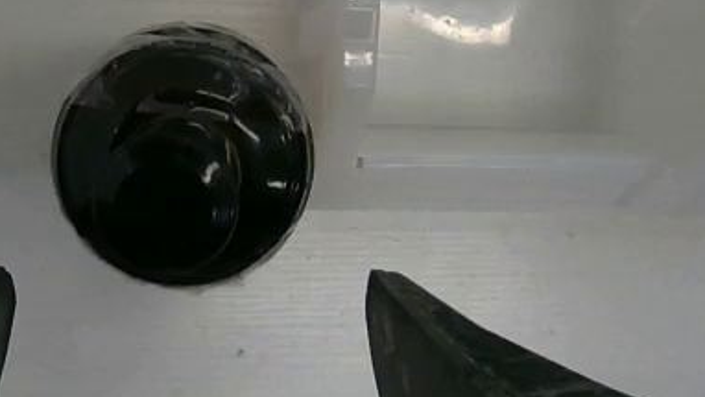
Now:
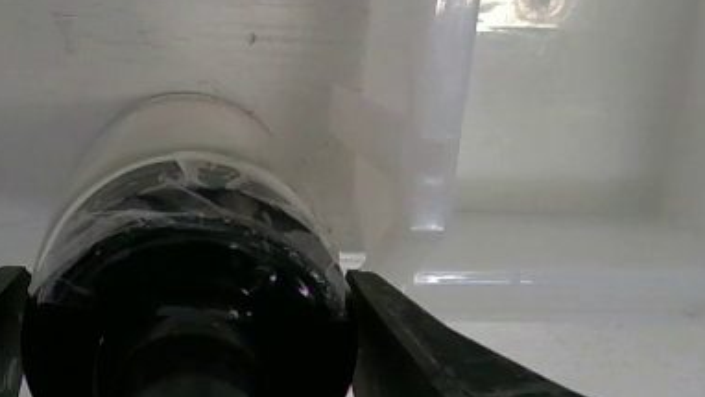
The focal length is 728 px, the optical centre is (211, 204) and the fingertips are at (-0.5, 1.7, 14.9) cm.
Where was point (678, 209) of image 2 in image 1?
[609, 116]
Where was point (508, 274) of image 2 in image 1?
[446, 158]
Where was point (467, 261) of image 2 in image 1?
[408, 147]
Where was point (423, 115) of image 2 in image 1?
out of view
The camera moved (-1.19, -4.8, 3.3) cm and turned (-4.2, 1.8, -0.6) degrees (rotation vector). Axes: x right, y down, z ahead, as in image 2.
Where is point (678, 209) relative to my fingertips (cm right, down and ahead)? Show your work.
Same point in image 1: (609, 116)
Lens distortion: small
Without the rotation = (609, 116) rotated by (4.2, -1.8, 0.6) degrees = (585, 67)
Shift in y = 67 - 209 = -142 px
Pixels from centre = 67 - 204 = -137 px
Depth = (focal length · move down - pixels from centre · move ahead) / shift = (728 · (-4.8) - (-137) · 3.3) / (-142) = (-3494.4 - (-452.1)) / (-142) = -3042.3 / (-142) = 21.4 cm
Right of the camera ≈ 13.9 cm
Down from the camera ≈ 0.1 cm
From the fingertips = (right, down, depth) - fingertips = (13.9, 0.1, 21.4) - (-0.5, 1.7, 14.9) = (14.4, -1.6, 6.5) cm
Would closing now pinch that exact spot? no
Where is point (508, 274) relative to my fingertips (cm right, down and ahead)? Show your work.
Same point in image 1: (446, 158)
Lens distortion: small
Without the rotation = (446, 158) rotated by (4.2, -1.8, 0.6) degrees = (423, 107)
Shift in y = 107 - 274 = -167 px
Pixels from centre = 107 - 204 = -97 px
Depth = (focal length · move down - pixels from centre · move ahead) / shift = (728 · (-4.8) - (-97) · 3.3) / (-167) = (-3494.4 - (-320.1)) / (-167) = -3174.3 / (-167) = 19.0 cm
Right of the camera = (x - centre x) · depth / focal length = (508 - 211) · 19.0 / 728 = 7.8 cm
Down from the camera = (y - centre y) · depth / focal length = (274 - 204) · 19.0 / 728 = 1.8 cm
From the fingertips = (right, down, depth) - fingertips = (7.8, 1.8, 19.0) - (-0.5, 1.7, 14.9) = (8.3, 0.1, 4.1) cm
Would closing now pinch that exact spot? no
